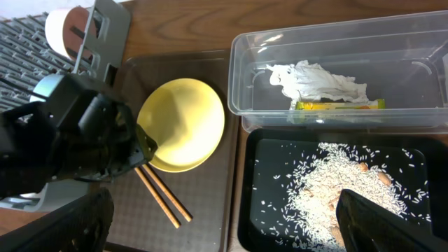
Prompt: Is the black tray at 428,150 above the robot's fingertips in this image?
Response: yes

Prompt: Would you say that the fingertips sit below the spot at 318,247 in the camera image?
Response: no

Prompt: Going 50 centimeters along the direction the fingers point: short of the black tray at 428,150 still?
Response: no

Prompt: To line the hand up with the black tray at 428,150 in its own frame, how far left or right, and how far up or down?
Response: right by 0.297 meters, down by 0.096 meters

